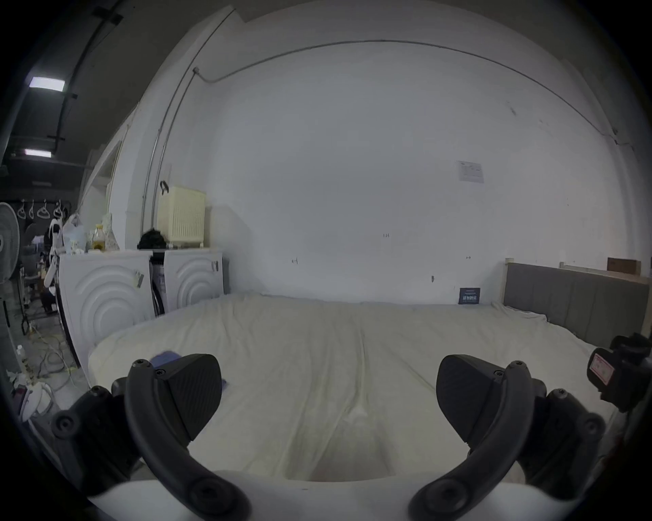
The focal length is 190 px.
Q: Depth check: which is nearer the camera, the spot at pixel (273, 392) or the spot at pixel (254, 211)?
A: the spot at pixel (273, 392)
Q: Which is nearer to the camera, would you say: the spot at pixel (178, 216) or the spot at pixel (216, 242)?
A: the spot at pixel (178, 216)
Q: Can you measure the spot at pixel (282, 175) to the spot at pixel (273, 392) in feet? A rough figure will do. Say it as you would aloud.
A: five feet
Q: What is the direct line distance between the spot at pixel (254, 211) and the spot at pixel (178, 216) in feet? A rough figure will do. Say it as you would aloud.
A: two feet
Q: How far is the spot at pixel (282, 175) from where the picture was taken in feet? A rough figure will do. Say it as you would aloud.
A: five feet
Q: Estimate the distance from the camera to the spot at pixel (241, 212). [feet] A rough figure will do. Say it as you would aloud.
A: five feet
